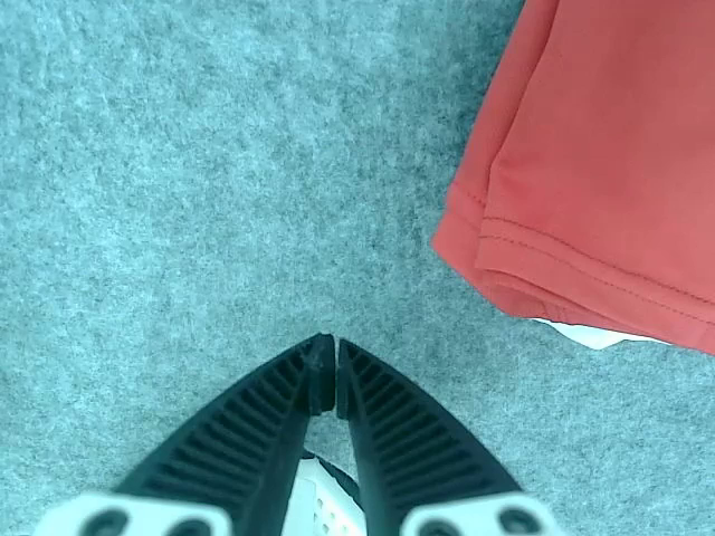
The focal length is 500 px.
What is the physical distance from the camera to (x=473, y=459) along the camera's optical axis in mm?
89

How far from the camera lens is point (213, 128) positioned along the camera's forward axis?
21.2 cm

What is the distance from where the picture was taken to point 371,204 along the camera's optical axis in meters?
0.223

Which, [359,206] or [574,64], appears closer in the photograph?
[574,64]

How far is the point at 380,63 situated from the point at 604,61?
0.086 metres

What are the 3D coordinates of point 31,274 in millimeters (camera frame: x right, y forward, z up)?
(-155, 233, -3)

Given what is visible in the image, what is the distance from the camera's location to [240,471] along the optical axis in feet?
0.283

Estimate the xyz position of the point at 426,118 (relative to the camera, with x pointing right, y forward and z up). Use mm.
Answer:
(24, 211, 63)

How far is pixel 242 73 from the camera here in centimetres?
20.4

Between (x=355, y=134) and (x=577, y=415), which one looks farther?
(x=577, y=415)

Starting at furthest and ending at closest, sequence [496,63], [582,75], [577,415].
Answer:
1. [577,415]
2. [496,63]
3. [582,75]

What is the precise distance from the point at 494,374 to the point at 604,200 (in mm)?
122

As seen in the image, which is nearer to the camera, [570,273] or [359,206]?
[570,273]

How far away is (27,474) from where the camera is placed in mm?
270

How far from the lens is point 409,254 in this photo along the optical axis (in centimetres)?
23.1

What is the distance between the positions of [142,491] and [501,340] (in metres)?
0.195

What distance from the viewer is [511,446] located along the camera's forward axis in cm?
26.6

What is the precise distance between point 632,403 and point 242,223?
215 mm

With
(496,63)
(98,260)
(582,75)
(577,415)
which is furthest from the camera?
(577,415)

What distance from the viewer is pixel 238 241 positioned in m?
0.228

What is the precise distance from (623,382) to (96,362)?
0.263 m

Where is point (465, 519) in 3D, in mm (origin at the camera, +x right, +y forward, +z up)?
(14, 73, -36)

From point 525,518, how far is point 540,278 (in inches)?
4.22
